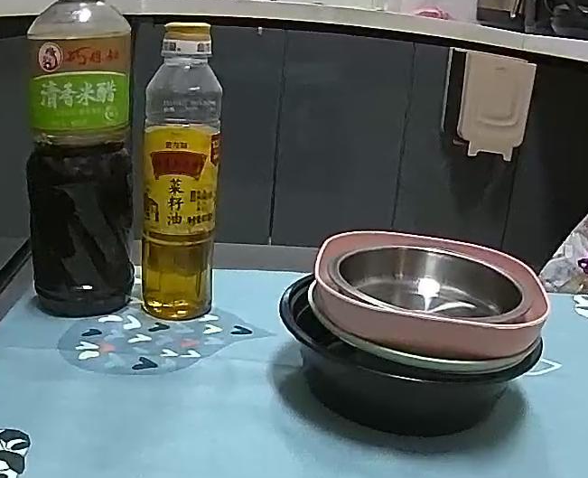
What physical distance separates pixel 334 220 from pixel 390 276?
1.442 meters

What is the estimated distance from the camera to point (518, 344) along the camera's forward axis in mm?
352

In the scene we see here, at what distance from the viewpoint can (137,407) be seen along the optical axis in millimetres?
384

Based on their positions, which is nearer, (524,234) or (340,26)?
(340,26)

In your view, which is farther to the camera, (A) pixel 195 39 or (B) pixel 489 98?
(B) pixel 489 98

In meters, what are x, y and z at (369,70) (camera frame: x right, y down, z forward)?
(0.198, -0.450, 1.750)

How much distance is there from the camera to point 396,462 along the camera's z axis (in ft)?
1.159

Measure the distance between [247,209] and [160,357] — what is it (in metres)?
1.429

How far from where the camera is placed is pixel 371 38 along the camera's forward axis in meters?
1.728

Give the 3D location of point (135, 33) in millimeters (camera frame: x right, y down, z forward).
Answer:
(-401, -541, 1675)

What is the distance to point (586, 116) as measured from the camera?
1.778 metres

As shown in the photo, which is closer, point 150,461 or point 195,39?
point 150,461

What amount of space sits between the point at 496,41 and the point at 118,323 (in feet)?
4.947

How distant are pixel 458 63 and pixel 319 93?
1.217 feet

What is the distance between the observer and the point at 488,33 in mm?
1691

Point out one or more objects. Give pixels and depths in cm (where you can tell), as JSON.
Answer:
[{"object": "teal tablecloth", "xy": [210, 463], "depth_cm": 33.9}, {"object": "pink square bowl", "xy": [425, 314]}, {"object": "dark vinegar bottle", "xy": [81, 157], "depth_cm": 45.9}, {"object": "yellow oil bottle", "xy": [179, 174], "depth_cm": 46.5}, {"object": "black bowl", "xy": [404, 392], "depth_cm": 35.4}]

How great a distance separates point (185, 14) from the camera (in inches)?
65.82

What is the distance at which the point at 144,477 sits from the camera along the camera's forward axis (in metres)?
0.323
